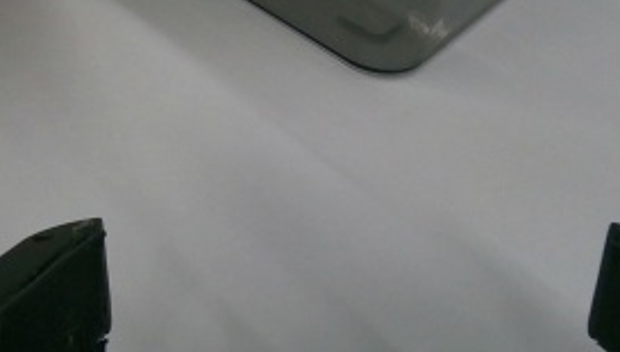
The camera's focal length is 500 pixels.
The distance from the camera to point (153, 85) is 179 mm.
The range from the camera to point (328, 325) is 130 mm.
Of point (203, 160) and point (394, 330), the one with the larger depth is point (203, 160).
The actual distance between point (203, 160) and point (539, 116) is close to 125 mm.
